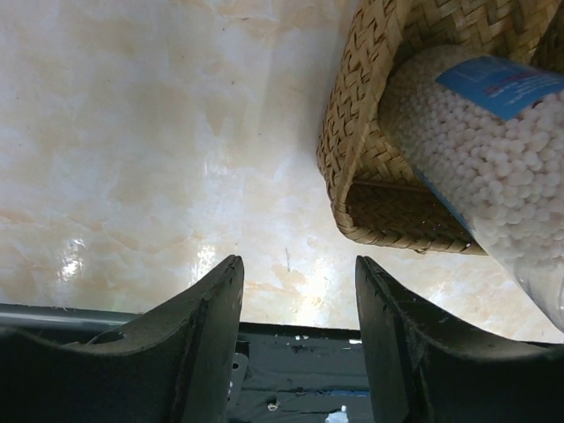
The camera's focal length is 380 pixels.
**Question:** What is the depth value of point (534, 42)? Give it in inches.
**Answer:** about 7 inches

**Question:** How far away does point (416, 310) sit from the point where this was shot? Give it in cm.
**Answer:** about 9 centimetres

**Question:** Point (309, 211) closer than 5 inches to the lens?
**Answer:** no

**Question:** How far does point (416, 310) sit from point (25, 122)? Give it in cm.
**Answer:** about 19 centimetres

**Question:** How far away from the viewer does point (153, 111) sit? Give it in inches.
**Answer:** about 7 inches

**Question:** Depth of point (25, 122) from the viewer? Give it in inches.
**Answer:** about 7 inches

